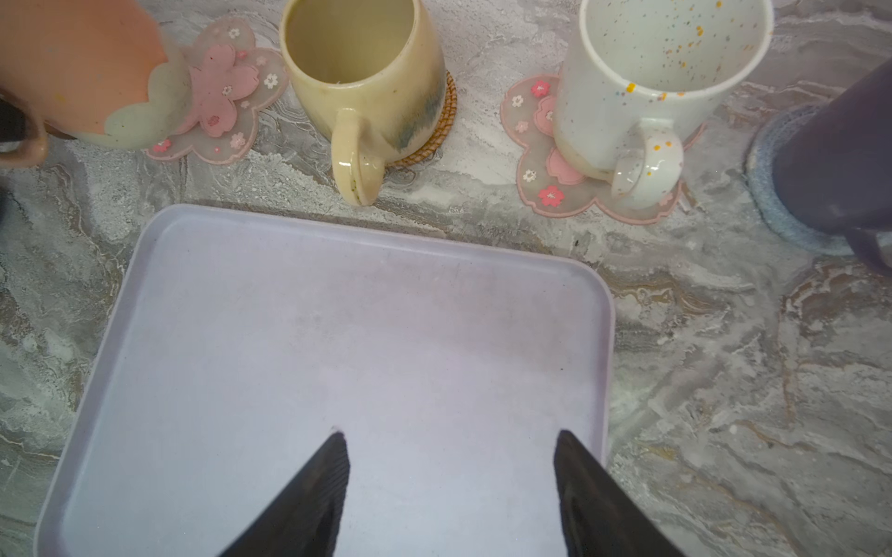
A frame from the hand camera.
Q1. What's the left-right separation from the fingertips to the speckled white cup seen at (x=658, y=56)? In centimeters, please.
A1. 14.4 centimeters right

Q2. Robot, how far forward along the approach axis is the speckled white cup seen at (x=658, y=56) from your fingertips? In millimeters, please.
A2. 194 millimeters

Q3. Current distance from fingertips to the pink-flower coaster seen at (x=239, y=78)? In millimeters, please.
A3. 368 millimeters

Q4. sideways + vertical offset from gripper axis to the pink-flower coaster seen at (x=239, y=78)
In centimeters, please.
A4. 20.4 centimeters left, 11.1 centimeters up

